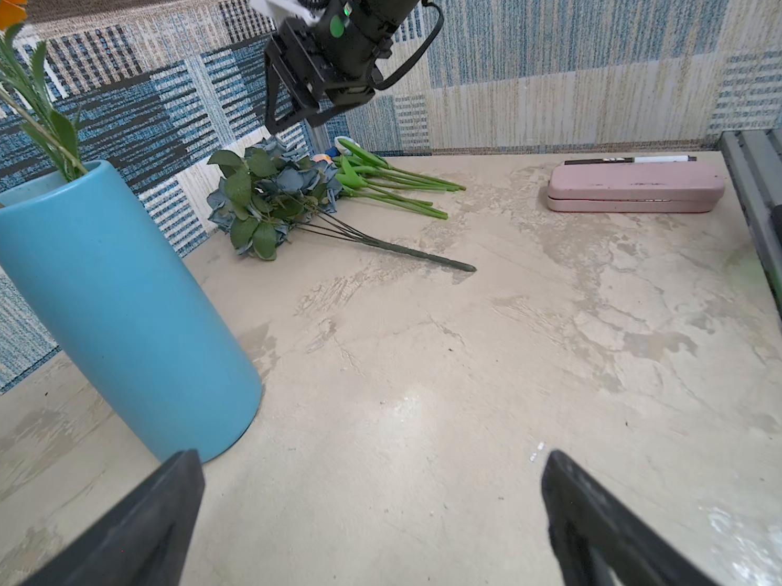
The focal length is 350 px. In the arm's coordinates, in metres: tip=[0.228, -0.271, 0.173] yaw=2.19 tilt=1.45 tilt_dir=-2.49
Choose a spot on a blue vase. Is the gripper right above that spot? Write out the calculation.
Blue vase: at (85, 254)
Spot straight below the gripper: below the image
Gap right in the image ≈ -0.155 m
Gap up in the image ≈ 0.122 m
Image right, in the arm's axes = (cos(yaw), sin(yaw)) = (cos(2.19), sin(2.19)) = (-0.580, 0.814)
Image up, in the arm's axes = (-sin(yaw), cos(yaw)) = (-0.814, -0.580)
Move = gap right · image right + gap up · image up = -0.155 · (-0.580, 0.814) + 0.122 · (-0.814, -0.580) = (-0.009, -0.197) m
Goal = tip + move = (0.228, -0.271) + (-0.009, -0.197) = (0.219, -0.468) m
Distance to move = √((-0.009)² + (-0.197)²) = 0.197 m
Lined up (within 0.02 m)? 0.197 ≥ 0.02, so no
